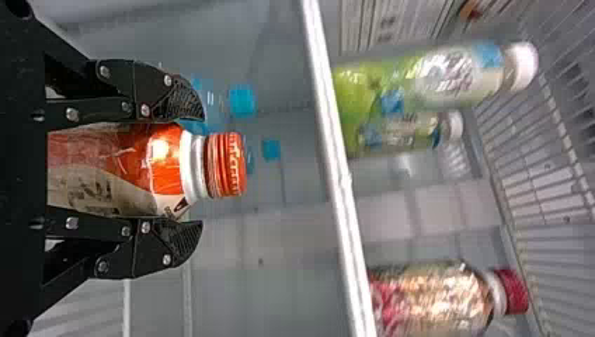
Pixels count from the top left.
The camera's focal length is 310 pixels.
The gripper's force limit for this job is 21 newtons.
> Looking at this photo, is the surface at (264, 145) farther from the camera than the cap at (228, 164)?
yes
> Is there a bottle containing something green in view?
Yes, there is a green bottle on the right side.
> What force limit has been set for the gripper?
21 newtons
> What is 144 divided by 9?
16
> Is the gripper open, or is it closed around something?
Closed around a bottle
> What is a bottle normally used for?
Holding drinks
